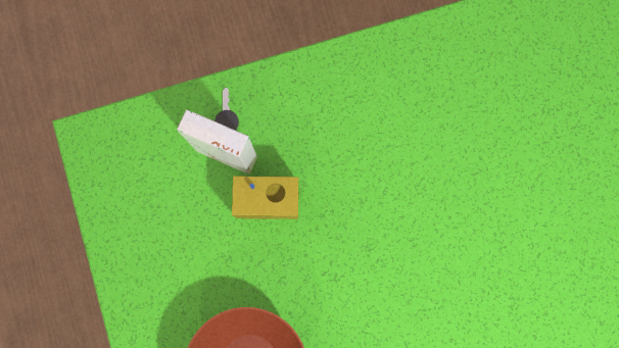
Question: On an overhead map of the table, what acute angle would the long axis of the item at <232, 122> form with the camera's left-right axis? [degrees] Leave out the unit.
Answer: 71

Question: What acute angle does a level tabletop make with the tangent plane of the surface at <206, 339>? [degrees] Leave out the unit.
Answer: 62

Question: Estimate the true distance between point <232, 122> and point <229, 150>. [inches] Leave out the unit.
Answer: 6

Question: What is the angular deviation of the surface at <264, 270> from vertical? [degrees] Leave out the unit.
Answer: 90

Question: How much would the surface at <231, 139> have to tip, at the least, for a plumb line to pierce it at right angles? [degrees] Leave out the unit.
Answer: 0

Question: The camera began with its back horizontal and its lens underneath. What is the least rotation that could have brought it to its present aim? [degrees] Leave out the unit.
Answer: 6

